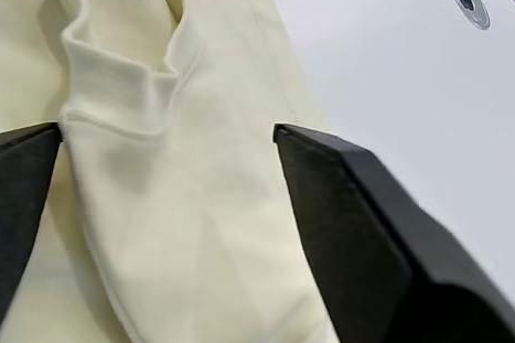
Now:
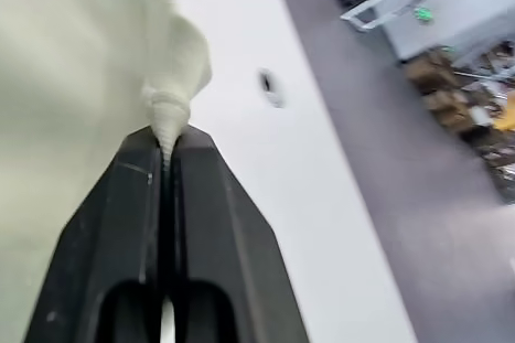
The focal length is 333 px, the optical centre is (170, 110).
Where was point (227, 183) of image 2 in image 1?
on the gripper
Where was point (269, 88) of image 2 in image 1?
[469, 5]
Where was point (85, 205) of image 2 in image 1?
on the gripper
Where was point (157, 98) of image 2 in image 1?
moved
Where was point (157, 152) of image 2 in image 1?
on the gripper
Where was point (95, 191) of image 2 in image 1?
on the gripper
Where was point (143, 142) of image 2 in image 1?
on the gripper
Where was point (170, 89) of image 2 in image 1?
moved
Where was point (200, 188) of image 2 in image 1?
on the gripper
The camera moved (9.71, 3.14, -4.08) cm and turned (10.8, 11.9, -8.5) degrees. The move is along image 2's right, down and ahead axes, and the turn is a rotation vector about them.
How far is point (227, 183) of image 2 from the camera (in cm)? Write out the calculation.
In image 1: it moves with the camera, so can't triangulate
Depth by eye ≈ 6.7 cm
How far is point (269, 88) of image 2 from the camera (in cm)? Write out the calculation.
In image 1: (469, 5)
Lens distortion: small
With the camera's turn undone = (469, 5) rotated by (-10.8, -11.9, 8.5) degrees = (362, 113)
Shift in x = 362 − 269 = 93 px
Pixels from centre = 362 − 170 = 192 px
Depth = (focal length × move right − pixels from centre × move ahead) / shift = (333 × 9.71 − 192 × (-4.08)) / 93 = (3233.43 − (-783.36)) / 93 = 4016.79 / 93 = 43.2 cm
